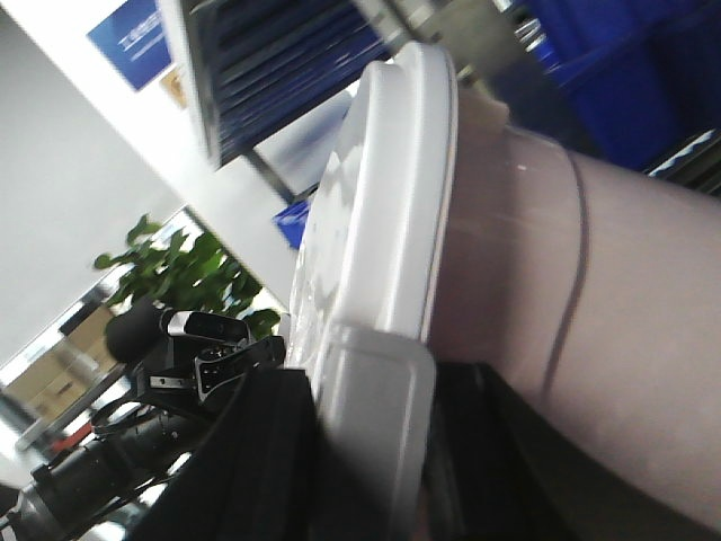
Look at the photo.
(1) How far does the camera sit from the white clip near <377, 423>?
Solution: 0.090 m
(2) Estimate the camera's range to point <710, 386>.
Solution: 0.120 m
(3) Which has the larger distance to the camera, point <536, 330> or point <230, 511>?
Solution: point <536, 330>
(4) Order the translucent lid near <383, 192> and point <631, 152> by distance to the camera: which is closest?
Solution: the translucent lid near <383, 192>
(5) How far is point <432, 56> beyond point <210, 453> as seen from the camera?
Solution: 0.040 m
